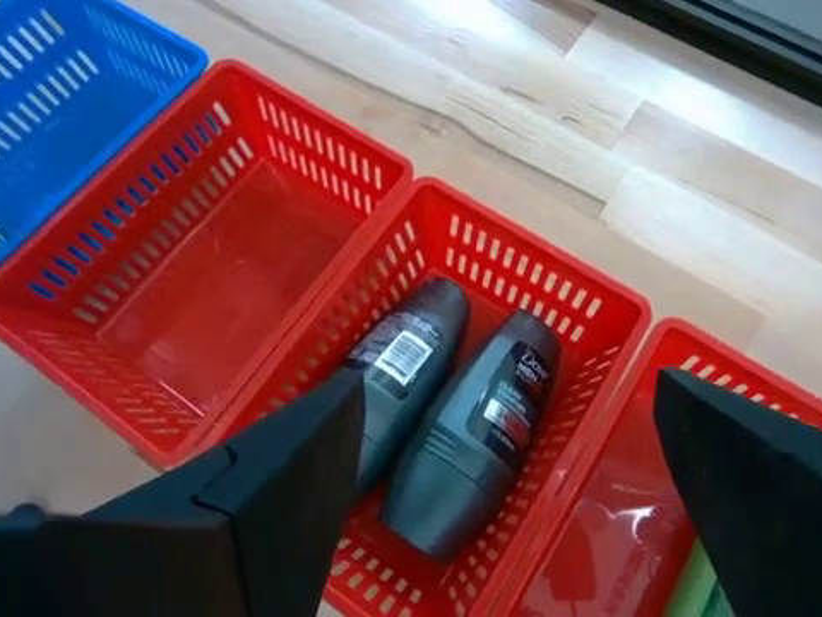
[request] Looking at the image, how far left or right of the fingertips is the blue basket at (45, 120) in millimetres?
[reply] left 243 mm
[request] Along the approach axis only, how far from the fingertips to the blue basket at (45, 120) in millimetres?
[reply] 222 mm
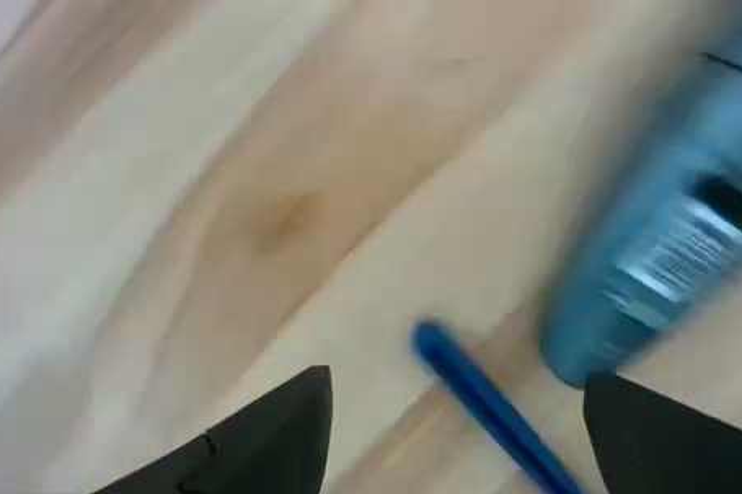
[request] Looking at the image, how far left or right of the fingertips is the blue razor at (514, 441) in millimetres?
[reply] right 35 mm
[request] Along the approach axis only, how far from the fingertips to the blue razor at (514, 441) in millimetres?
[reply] 102 mm
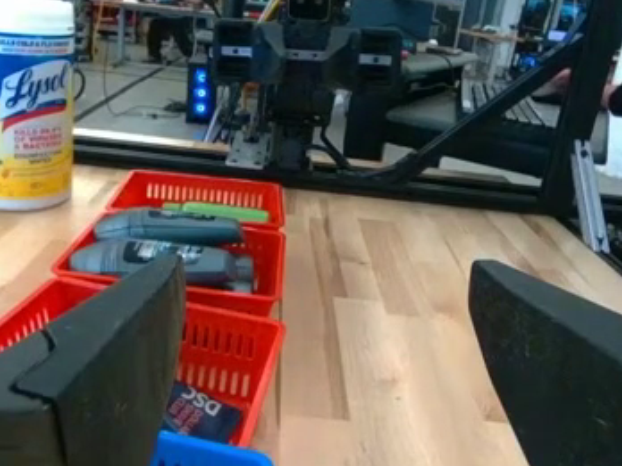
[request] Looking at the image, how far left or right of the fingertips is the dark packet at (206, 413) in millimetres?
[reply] left 51 mm
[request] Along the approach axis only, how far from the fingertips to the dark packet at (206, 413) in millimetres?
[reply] 172 mm
